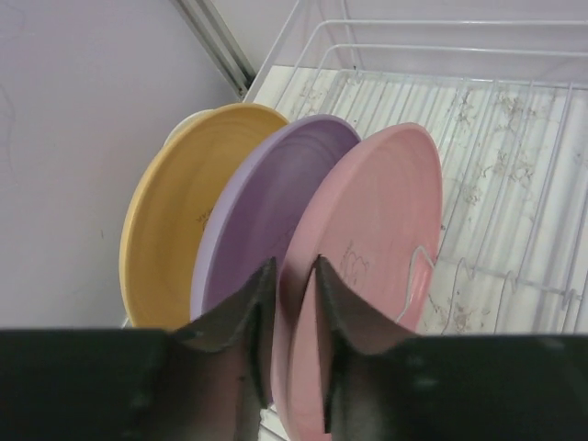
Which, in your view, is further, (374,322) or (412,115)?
(412,115)

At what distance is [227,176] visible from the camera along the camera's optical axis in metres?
0.274

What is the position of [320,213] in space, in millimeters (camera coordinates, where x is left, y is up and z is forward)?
(-8, 3, 147)

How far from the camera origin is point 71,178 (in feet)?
1.215

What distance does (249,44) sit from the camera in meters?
0.475

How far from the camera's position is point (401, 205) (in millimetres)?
234

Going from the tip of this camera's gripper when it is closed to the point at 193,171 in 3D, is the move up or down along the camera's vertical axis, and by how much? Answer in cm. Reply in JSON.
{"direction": "up", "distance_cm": 5.2}

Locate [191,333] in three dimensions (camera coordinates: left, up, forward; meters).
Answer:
(0.022, -0.023, 0.074)

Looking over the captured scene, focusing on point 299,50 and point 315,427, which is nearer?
point 315,427

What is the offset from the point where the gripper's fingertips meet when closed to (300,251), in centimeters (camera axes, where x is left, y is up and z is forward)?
(-0.2, 0.7, -0.8)

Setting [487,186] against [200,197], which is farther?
[487,186]

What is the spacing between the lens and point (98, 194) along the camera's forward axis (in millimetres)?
400

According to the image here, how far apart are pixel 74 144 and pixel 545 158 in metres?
0.456

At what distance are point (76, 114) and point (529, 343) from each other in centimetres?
42.4

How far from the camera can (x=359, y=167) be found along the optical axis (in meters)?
0.164

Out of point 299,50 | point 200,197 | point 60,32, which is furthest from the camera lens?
point 299,50

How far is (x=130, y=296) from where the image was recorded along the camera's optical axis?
0.196m

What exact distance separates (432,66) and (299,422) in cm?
36.6

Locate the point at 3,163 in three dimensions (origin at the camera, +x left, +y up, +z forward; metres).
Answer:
(0.264, 0.052, 0.317)

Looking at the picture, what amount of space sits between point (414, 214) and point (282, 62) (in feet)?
1.073

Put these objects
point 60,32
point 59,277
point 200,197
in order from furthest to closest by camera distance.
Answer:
point 59,277 → point 60,32 → point 200,197

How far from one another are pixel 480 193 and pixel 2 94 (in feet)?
1.411

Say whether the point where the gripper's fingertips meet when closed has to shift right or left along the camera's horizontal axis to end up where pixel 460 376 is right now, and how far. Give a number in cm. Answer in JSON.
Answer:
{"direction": "right", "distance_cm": 1.6}

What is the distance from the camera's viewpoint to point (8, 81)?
0.304 metres

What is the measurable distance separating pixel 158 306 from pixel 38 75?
25.5 centimetres

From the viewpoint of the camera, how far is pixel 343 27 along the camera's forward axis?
0.384 metres

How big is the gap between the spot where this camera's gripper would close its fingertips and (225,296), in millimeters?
48
